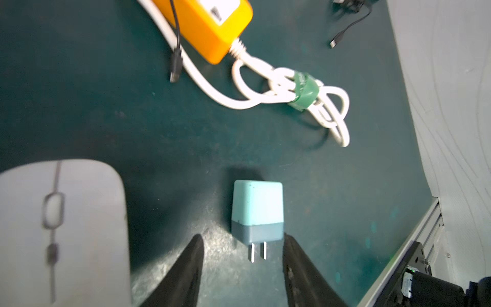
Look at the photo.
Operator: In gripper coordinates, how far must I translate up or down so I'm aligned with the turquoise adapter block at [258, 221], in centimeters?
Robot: down: 2.0 cm
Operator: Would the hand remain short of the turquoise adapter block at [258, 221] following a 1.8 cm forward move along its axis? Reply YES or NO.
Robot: YES
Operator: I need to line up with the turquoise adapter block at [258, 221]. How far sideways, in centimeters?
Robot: right: 1.2 cm
